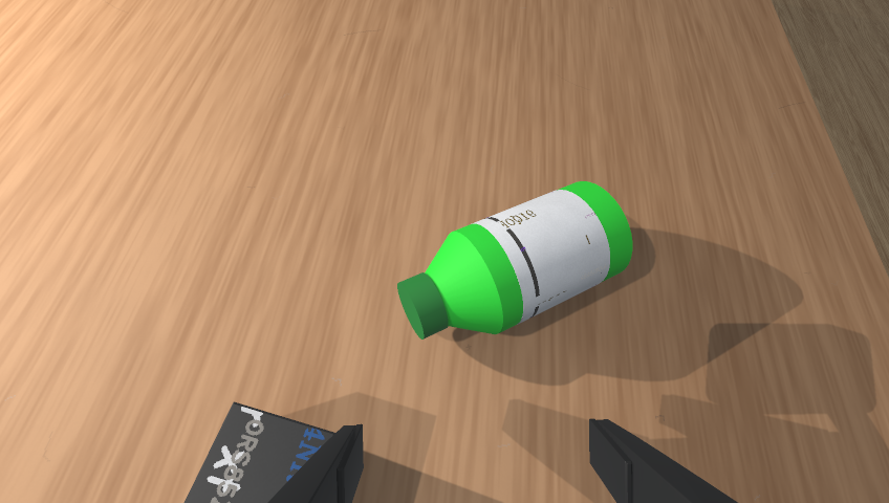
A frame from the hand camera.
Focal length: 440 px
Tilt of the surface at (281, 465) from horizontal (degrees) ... 0
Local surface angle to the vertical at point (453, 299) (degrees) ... 47
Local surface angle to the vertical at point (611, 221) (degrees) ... 72
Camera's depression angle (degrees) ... 61
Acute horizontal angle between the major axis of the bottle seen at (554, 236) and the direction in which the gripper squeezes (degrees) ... 26
